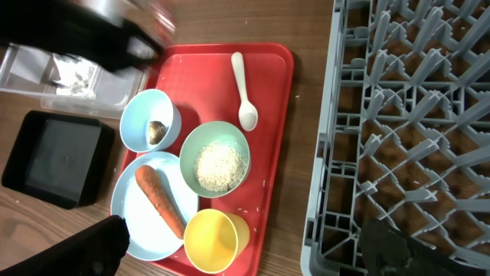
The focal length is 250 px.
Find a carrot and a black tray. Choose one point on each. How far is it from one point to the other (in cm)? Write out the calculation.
Carrot: at (147, 175), depth: about 42.6 cm
Black tray: at (55, 168), depth: about 56.1 cm
Gap in the image plane: about 26.3 cm
Depth gap = 56.1 - 42.6 = 13.5 cm
Straight-line distance = sqrt(gap in the image plane^2 + depth gap^2) = sqrt(26.3^2 + 13.5^2) = 29.6 cm
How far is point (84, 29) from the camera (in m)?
0.264
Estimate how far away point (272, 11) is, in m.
0.469
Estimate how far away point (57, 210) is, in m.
0.527
